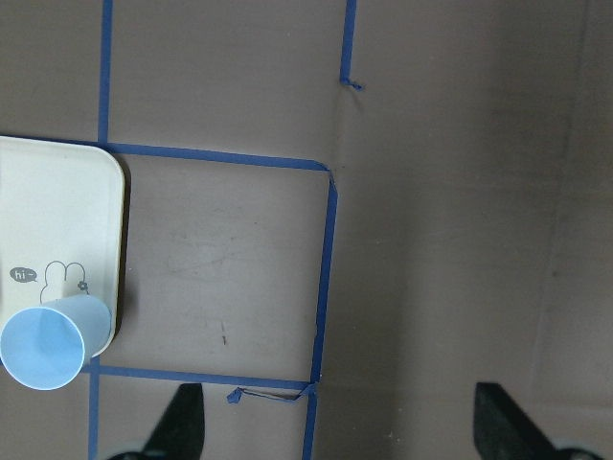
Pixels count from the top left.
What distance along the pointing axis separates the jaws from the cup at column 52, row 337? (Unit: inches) Looks like 11 inches.
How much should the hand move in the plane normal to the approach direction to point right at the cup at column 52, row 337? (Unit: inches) Go 11 inches to the left and 3 inches down.
